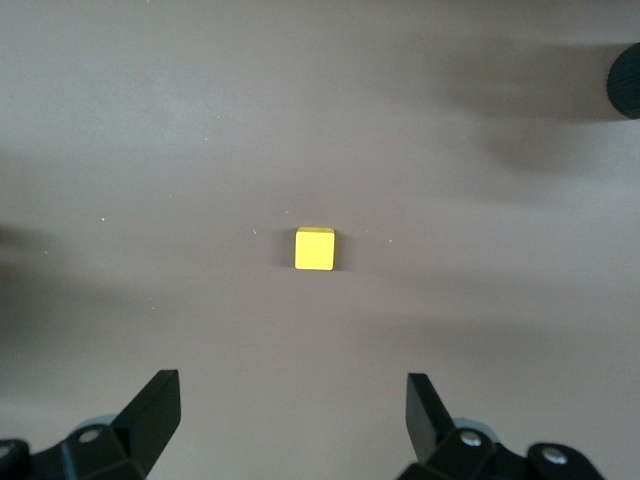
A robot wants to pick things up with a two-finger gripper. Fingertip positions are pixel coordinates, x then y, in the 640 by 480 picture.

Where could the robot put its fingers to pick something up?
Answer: [[291, 246], [341, 246]]

